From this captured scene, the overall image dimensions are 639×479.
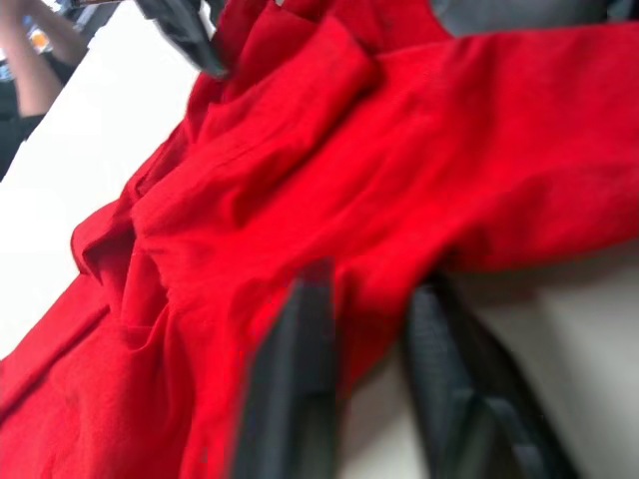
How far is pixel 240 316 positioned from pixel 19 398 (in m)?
0.15

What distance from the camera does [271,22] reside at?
6.27 inches

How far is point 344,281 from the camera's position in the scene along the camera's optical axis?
0.09 m

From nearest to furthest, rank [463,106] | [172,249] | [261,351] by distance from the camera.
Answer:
[261,351] → [463,106] → [172,249]

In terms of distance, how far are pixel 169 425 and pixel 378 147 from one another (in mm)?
99

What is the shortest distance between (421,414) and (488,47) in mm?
83

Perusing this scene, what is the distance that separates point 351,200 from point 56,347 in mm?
166

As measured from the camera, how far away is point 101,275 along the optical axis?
7.02 inches

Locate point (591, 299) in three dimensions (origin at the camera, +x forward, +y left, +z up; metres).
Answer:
(0.074, -0.052, -0.012)

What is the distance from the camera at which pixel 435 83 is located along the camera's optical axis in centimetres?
9.8

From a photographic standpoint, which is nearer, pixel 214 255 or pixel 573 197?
pixel 573 197

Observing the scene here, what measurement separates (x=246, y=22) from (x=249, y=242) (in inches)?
3.96

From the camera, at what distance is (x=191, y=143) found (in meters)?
0.17

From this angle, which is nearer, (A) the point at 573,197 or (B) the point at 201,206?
(A) the point at 573,197

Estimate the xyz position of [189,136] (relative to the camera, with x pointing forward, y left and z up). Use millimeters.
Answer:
(173, 58, 45)

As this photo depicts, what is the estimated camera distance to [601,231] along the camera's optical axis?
0.07m

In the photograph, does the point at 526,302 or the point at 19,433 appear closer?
the point at 526,302

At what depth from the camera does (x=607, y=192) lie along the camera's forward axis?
68 millimetres

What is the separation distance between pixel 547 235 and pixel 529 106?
31 mm

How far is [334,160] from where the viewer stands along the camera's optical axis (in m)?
0.12

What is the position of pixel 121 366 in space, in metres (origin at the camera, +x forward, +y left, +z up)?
(0.123, 0.063, -0.041)

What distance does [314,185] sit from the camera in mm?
124

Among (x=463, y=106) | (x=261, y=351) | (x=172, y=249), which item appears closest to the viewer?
(x=261, y=351)
